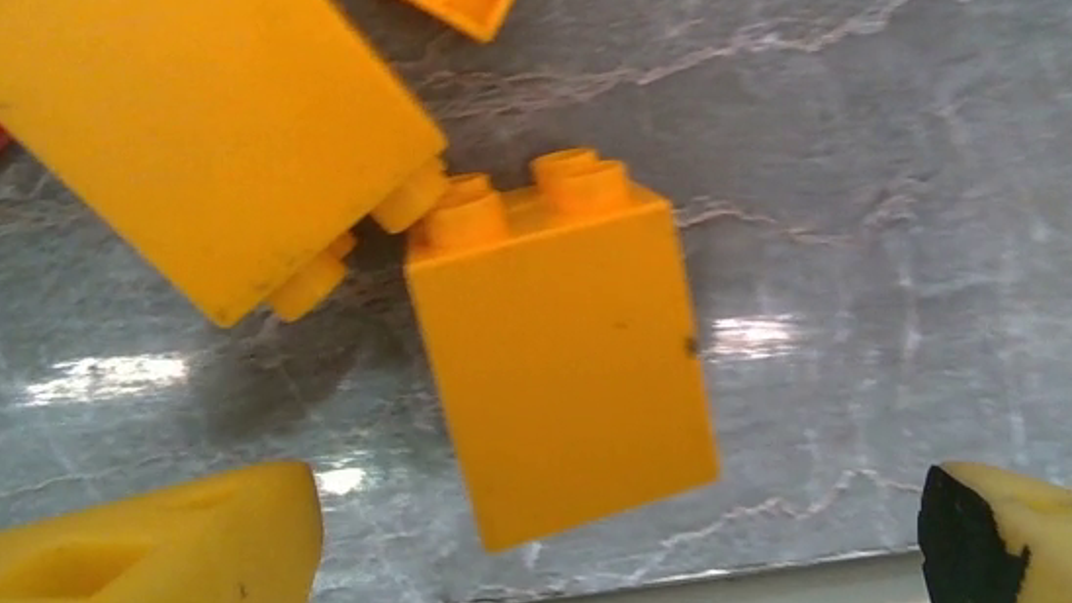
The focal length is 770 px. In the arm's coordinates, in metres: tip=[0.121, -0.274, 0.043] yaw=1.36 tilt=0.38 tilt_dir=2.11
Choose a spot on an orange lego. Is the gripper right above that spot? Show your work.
Orange lego: pixel (546, 286)
Where the gripper would land: (605, 496)
Error right in the image ≈ -0.007 m
Error up in the image ≈ 0.027 m
Image right, in the arm's axes = (cos(yaw), sin(yaw)) = (cos(1.36), sin(1.36)) = (0.209, 0.978)
Image up, in the arm's axes = (-sin(yaw), cos(yaw)) = (-0.978, 0.209)
Move = error right · image right + error up · image up = -0.007 · (0.209, 0.978) + 0.027 · (-0.978, 0.209) = (-0.028, -0.001) m
Target = tip + move = (0.121, -0.274) + (-0.028, -0.001) = (0.093, -0.275) m
Distance to move = √((-0.028)² + (-0.001)²) = 0.028 m
Lined up (within 0.02 m)? 0.028 ≥ 0.02, so no
